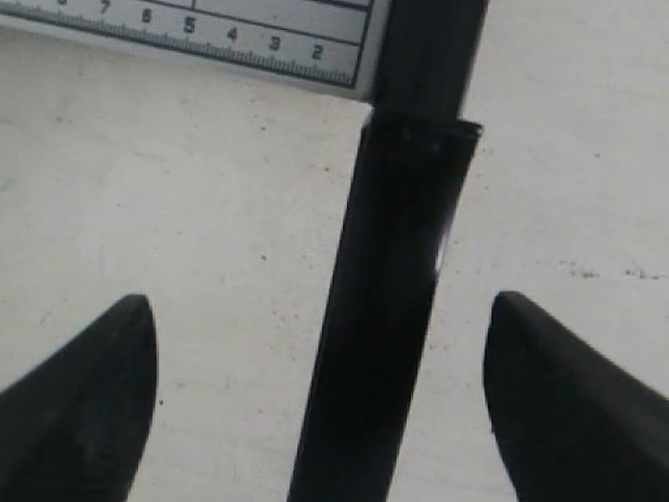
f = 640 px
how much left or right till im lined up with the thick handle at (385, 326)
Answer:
1.1 centimeters right.
